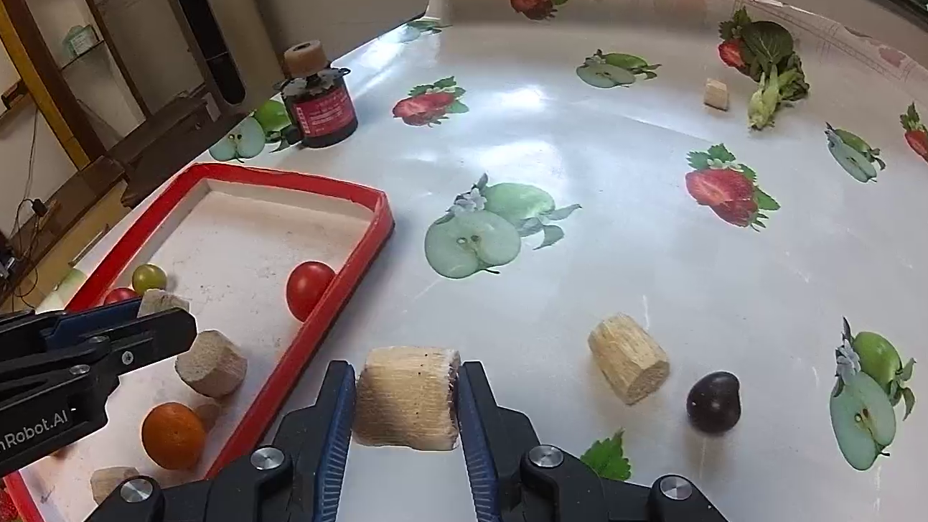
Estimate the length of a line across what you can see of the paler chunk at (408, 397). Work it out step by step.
Physical size ≈ 3.1 cm
Endpoints: (404, 447), (413, 346)
Size in the image = √((413 - 404)² + (447 - 346)²) = 101 px
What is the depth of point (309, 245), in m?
0.293
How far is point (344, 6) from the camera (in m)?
1.609
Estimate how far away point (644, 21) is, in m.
0.403
